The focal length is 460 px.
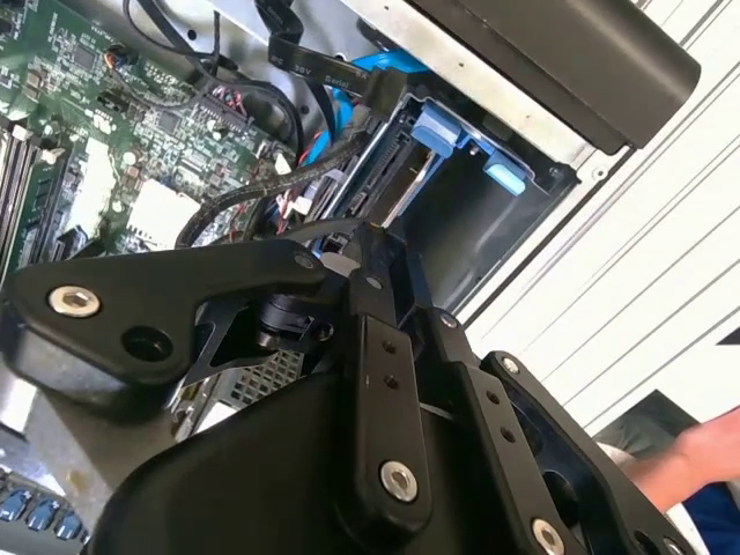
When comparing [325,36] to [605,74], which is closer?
[605,74]

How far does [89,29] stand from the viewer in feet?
0.906

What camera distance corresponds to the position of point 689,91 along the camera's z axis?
14.5cm

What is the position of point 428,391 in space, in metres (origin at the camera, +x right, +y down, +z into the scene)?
(0.014, 0.028, 0.110)

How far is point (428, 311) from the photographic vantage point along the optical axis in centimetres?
12.9

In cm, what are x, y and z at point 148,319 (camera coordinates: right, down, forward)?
(-3.5, 0.7, 7.3)

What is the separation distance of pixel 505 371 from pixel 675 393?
576 millimetres

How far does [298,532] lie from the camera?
6.0cm

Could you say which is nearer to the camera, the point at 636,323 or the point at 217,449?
the point at 217,449

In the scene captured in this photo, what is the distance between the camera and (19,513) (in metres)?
0.325

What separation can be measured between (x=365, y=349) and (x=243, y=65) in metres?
0.264

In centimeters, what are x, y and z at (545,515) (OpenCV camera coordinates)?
(2.8, 3.7, 7.1)

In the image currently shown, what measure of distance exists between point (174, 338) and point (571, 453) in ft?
0.274

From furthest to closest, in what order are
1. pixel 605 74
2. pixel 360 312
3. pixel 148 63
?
1. pixel 148 63
2. pixel 605 74
3. pixel 360 312

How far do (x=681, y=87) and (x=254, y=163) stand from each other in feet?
0.805

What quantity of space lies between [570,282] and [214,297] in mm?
341

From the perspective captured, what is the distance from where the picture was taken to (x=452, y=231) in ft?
0.827

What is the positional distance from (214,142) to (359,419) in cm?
27.9

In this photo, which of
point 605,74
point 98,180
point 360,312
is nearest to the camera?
point 360,312

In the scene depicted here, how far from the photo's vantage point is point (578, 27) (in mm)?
136

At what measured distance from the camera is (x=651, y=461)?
24.58 inches

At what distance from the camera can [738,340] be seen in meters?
0.443

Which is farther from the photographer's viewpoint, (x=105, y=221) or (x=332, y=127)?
(x=105, y=221)
